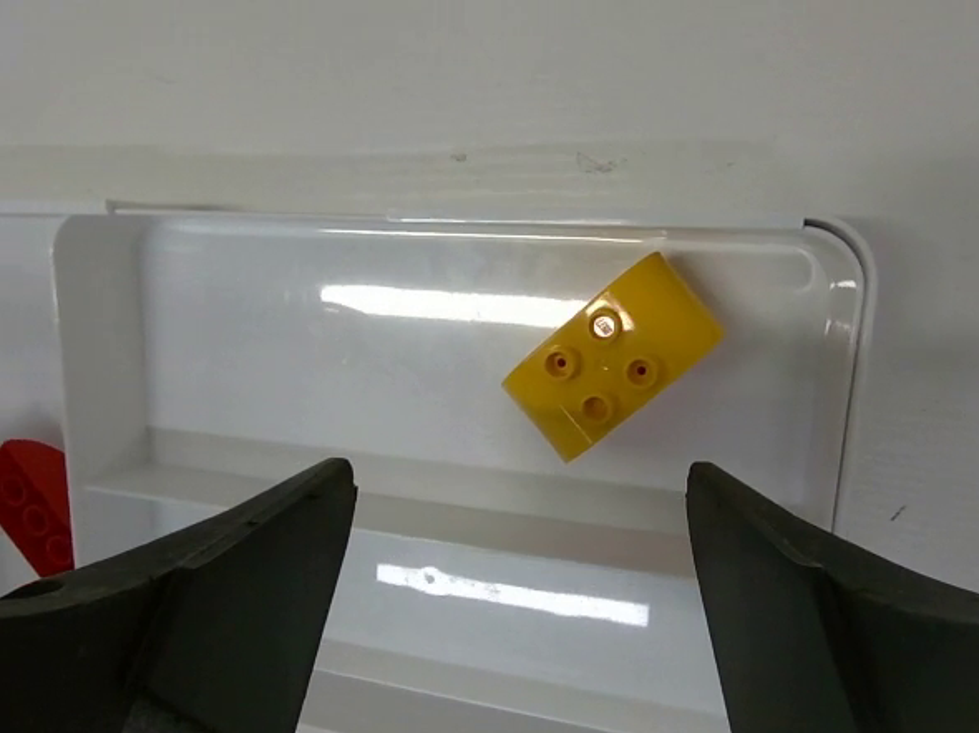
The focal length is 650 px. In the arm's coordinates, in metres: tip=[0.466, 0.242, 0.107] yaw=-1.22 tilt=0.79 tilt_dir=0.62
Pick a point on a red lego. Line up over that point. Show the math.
Red lego: pixel (32, 468)
Spot straight below the gripper: (562, 442)
Error right in the image ≈ -0.229 m
Error up in the image ≈ -0.026 m
Image right, in the arm's axes = (cos(yaw), sin(yaw)) = (cos(-1.22), sin(-1.22)) = (0.344, -0.939)
Image up, in the arm's axes = (-sin(yaw), cos(yaw)) = (0.939, 0.344)
Move = error right · image right + error up · image up = -0.229 · (0.344, -0.939) + (-0.026) · (0.939, 0.344) = (-0.103, 0.206) m
Goal = tip + move = (0.466, 0.242) + (-0.103, 0.206) = (0.363, 0.448) m
Length of the move = √((-0.103)² + 0.206²) = 0.230 m
Lined up before the move (within 0.02 m)? 0.230 ≥ 0.02, so no
